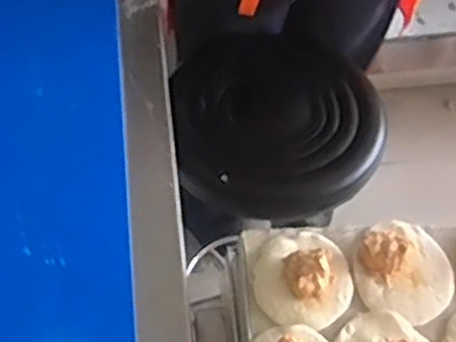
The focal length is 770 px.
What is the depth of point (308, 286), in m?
0.696
